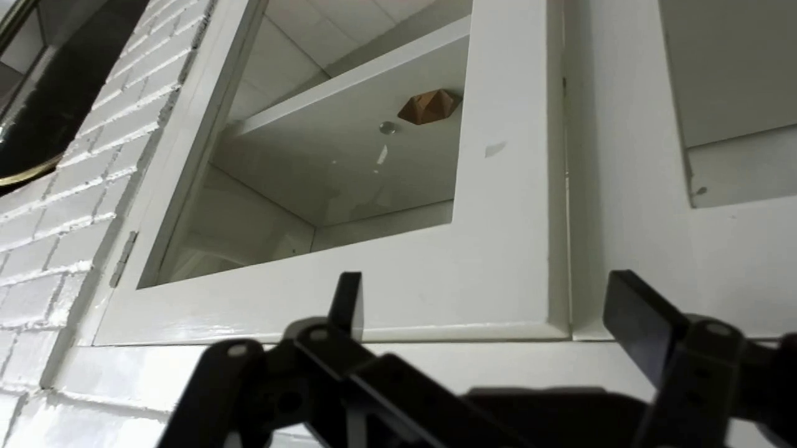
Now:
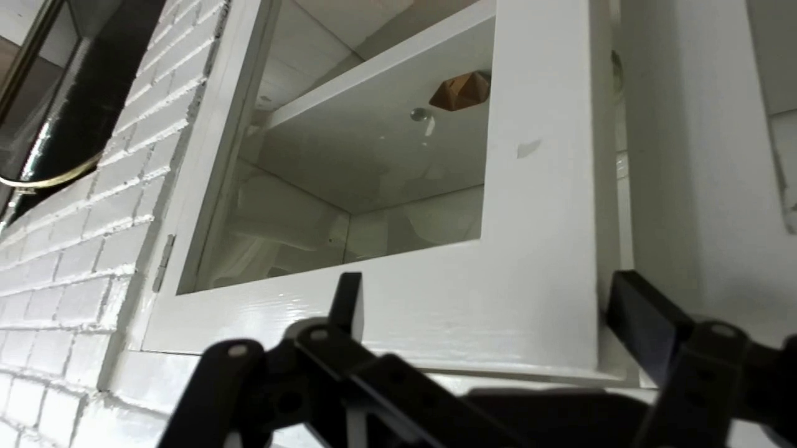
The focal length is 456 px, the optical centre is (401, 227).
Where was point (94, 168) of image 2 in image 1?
[53, 169]
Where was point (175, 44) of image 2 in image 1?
[150, 53]
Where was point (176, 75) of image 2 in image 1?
[149, 81]
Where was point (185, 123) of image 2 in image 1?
[156, 126]
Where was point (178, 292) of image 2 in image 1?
[138, 286]
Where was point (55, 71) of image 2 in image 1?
[15, 76]
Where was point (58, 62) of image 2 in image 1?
[19, 68]
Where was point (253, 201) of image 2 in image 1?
[219, 207]
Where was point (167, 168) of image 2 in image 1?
[133, 168]
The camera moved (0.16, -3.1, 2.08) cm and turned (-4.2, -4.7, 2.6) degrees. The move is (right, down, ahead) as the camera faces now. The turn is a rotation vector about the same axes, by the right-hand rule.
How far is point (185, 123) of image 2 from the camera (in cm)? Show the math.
Match in image 1: (156, 126)
Lens distortion: small
Corrected for the turn = (156, 126) rotated by (4.2, 4.7, -2.6) degrees = (194, 105)
Parallax in y = 105 - 123 = -18 px
Pixels from centre = 105 - 227 = -122 px
Depth = (focal length · move down - pixels from centre · move ahead) / parallax = (456 · (-3.1) - (-122) · 2.08) / (-18) = (-1413.6 - (-253.76)) / (-18) = -1159.84 / (-18) = 64.4 cm
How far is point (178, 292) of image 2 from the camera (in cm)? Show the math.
Match in image 1: (138, 286)
Lens distortion: small
Corrected for the turn = (138, 286) rotated by (4.2, 4.7, -2.6) degrees = (189, 261)
Parallax in y = 261 - 292 = -31 px
Pixels from centre = 261 - 227 = 34 px
Depth = (focal length · move down - pixels from centre · move ahead) / parallax = (456 · (-3.1) - 34 · 2.08) / (-31) = (-1413.6 - 70.72) / (-31) = -1484.32 / (-31) = 47.9 cm
